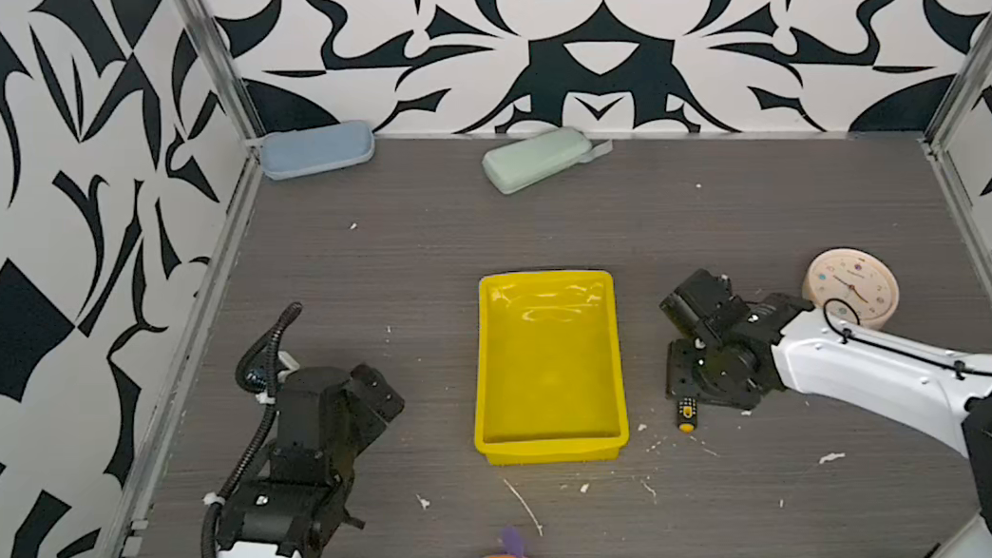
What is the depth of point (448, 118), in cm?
124.7
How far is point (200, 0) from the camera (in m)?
1.056
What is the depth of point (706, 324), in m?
0.708
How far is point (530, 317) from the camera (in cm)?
103.4
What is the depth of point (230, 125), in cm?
121.0
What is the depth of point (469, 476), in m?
0.876
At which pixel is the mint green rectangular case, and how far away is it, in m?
(511, 169), 1.164 m
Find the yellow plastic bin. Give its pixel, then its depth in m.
(549, 389), 0.938 m
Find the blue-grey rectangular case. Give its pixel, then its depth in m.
(298, 152), 1.190 m
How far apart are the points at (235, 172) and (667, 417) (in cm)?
84.2
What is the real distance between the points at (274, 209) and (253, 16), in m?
0.304
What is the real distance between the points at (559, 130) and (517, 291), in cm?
33.8
